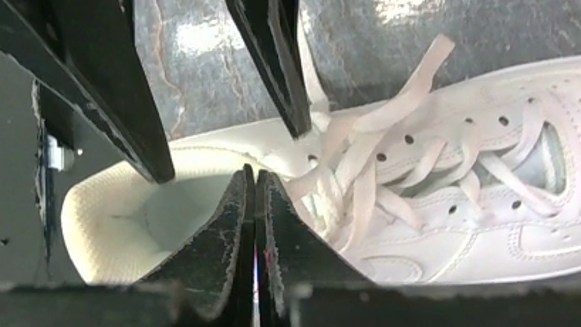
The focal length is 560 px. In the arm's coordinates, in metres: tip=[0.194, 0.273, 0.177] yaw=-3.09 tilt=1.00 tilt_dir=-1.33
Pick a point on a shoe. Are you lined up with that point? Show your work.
Shoe: at (549, 168)
Going straight down, the gripper lands at: (300, 185)
Error right in the picture ≈ 0.089 m
Error up in the picture ≈ 0.005 m
Picture right, in the arm's axes = (cos(yaw), sin(yaw)) = (cos(-3.09), sin(-3.09)) = (-0.999, -0.052)
Picture up, in the arm's axes = (-sin(yaw), cos(yaw)) = (0.052, -0.999)
Move = error right × picture right + error up × picture up = 0.089 × (-0.999, -0.052) + 0.005 × (0.052, -0.999) = (-0.089, -0.010) m
Target = tip + move = (0.194, 0.273) + (-0.089, -0.010) = (0.105, 0.263) m
Length of the move = √((-0.089)² + (-0.010)²) = 0.090 m
Lined up (within 0.02 m)? 0.090 ≥ 0.02, so no
